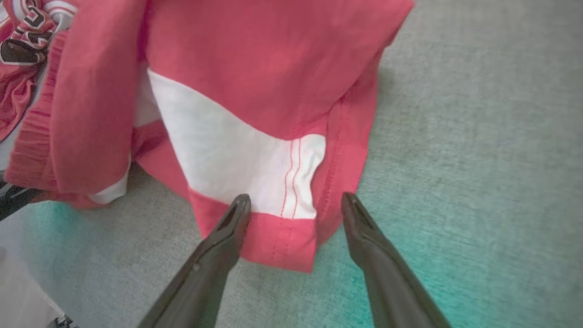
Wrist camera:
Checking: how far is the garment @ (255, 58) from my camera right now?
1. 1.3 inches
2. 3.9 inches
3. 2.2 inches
2
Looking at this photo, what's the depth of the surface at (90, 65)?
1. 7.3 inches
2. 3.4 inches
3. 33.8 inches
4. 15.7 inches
2
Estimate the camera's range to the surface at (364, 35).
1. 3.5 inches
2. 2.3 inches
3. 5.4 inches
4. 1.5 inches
1
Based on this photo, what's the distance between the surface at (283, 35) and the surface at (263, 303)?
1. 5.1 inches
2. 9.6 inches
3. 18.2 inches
1
